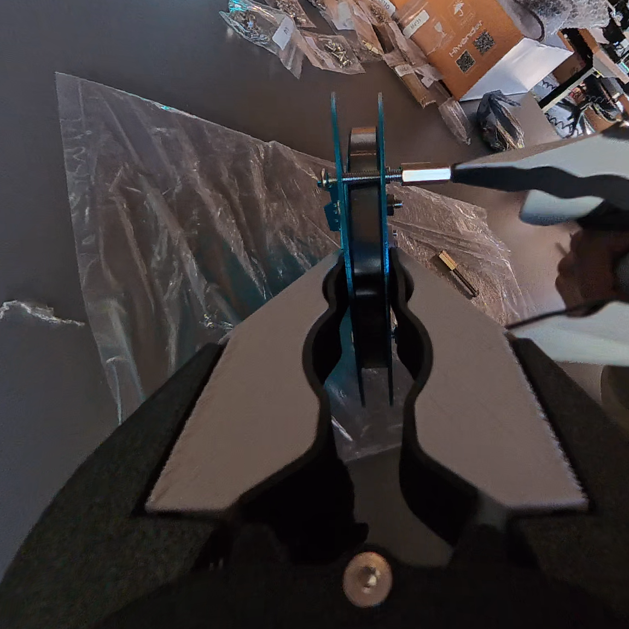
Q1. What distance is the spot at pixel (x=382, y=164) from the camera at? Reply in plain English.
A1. By my estimate, the spot at pixel (x=382, y=164) is 4.7 inches from the camera.

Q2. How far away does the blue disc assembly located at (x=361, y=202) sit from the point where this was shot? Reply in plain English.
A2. The distance from the camera to the blue disc assembly located at (x=361, y=202) is 4.7 inches.

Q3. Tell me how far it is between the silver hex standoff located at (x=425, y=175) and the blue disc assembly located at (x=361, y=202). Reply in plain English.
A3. Taking depth into account, the silver hex standoff located at (x=425, y=175) and the blue disc assembly located at (x=361, y=202) are 1.7 inches apart.

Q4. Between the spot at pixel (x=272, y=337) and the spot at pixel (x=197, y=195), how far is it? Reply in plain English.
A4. From the spot at pixel (x=197, y=195) to the spot at pixel (x=272, y=337) it is 5.2 inches.

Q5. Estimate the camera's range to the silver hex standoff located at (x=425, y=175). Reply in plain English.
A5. In camera coordinates, the silver hex standoff located at (x=425, y=175) has a depth of 5.8 inches.

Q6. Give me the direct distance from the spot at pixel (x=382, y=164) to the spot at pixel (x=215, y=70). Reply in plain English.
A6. The distance separating the spot at pixel (x=382, y=164) and the spot at pixel (x=215, y=70) is roughly 7.0 inches.

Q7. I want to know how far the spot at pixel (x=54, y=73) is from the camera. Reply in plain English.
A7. The spot at pixel (x=54, y=73) lies at roughly 7.7 inches from the camera.

